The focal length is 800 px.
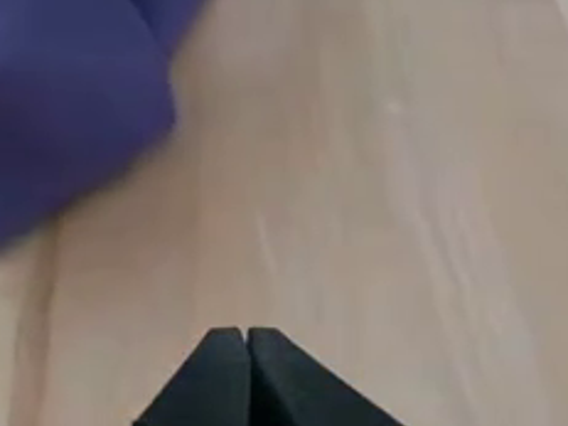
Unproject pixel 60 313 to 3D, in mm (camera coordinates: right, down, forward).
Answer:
(-70, 31, 241)

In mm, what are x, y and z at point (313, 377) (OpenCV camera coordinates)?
(3, 18, 89)

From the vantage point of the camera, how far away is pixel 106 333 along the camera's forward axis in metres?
0.24

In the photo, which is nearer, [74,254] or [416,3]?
[74,254]

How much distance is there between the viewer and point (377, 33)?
0.31 metres

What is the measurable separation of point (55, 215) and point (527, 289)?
0.15 m

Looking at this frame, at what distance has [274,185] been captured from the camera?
10.58 inches

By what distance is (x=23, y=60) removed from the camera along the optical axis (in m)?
0.23

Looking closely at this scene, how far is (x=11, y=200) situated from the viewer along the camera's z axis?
9.70 inches

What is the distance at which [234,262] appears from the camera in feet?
0.82

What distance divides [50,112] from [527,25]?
0.595 ft

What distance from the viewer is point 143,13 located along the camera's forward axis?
1.045 feet

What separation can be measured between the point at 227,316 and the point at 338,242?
0.140 feet

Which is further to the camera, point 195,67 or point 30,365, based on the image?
point 195,67

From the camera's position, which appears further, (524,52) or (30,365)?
(524,52)

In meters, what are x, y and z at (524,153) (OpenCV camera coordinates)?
(0.077, -0.019, 0.273)

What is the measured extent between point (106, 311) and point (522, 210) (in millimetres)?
132

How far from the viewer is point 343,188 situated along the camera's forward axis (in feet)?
0.88

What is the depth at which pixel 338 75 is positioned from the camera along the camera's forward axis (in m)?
0.30

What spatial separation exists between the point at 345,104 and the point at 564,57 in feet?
0.26
